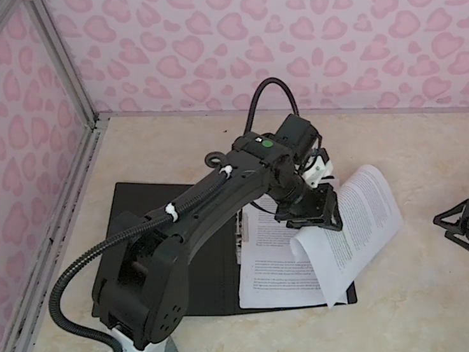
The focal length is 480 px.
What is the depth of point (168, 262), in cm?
49.2
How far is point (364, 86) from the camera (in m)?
1.209
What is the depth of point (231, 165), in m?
0.626
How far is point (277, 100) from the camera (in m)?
1.236
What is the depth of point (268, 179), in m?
0.647
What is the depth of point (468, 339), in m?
0.875
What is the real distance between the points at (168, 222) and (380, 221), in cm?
53.1
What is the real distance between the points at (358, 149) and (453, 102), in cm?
30.6
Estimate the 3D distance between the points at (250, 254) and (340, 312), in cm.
21.5
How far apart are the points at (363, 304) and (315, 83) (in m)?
0.555
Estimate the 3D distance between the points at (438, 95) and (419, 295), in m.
0.540
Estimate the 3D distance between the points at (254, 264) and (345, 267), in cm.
20.2
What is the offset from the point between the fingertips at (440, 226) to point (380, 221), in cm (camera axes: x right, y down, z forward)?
-9.7, 0.2, 7.1
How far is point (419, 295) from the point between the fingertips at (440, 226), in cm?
14.8
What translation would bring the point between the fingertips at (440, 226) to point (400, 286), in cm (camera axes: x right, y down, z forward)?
-6.2, 12.6, 4.8
